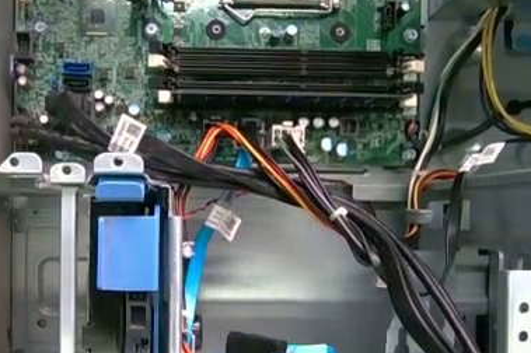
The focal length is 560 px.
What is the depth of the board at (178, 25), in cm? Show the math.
Real span ≈ 24.2 cm
Endpoints: (17, 25), (421, 25)
Apparent span = 421 − 17 = 404 px
Depth = focal length × real span ÷ apparent span = 560 × 24.2 ÷ 404 = 33.5 cm
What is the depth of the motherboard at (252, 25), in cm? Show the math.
Real span ≈ 24.2 cm
Endpoints: (17, 25), (421, 25)
Apparent span = 421 − 17 = 404 px
Depth = focal length × real span ÷ apparent span = 560 × 24.2 ÷ 404 = 33.5 cm
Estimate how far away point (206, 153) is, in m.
0.291
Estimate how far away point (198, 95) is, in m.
0.310
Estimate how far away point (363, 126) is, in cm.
33.3
